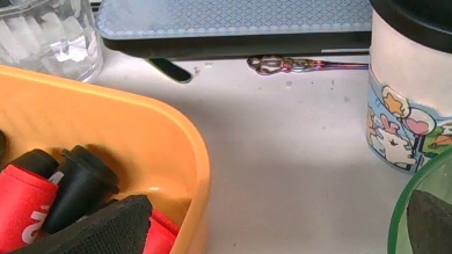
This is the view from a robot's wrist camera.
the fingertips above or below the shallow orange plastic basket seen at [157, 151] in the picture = below
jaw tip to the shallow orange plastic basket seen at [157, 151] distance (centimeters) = 10.8
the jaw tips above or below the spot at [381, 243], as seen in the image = above
